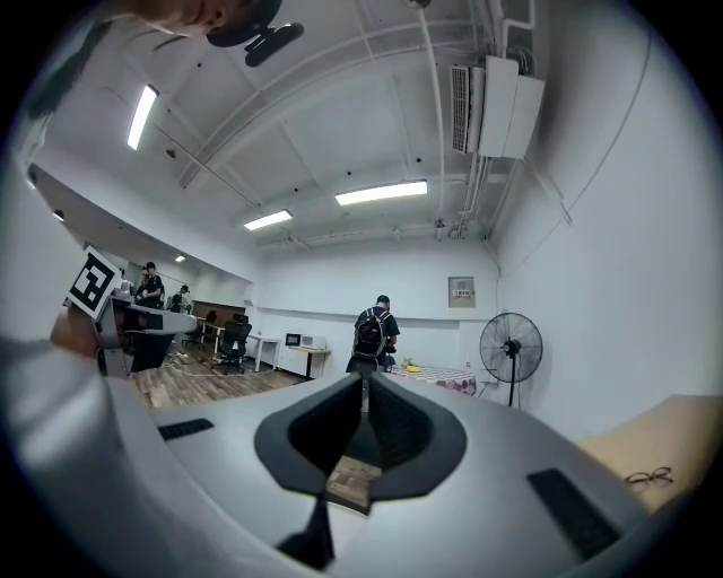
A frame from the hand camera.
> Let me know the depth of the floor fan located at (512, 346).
about 1.48m
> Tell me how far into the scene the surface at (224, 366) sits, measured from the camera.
about 2.73m
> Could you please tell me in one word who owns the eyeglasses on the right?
Unknown
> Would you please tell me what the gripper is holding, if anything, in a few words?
Nothing; it appears empty.
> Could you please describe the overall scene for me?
This is a wide fisheye view of a white-walled room with ceiling lights, exposed pipes and a wood-look floor. A person wearing a dark backpack stands near a table with a patterned covering, and a black fan stands by the wall. Other people, desks and office chairs are visible on the left.
